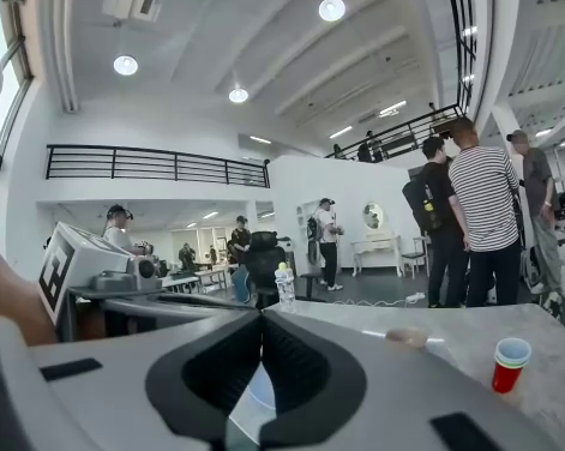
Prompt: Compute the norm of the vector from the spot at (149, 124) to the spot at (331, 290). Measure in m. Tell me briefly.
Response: Roughly 6.2 metres.

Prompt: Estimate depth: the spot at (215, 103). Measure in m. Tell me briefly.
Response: 5.3 metres from the camera.

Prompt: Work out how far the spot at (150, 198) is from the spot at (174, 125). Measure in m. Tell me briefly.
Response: Approximately 2.5 metres.

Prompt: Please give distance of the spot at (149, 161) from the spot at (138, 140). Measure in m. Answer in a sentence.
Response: The distance is about 0.8 metres.

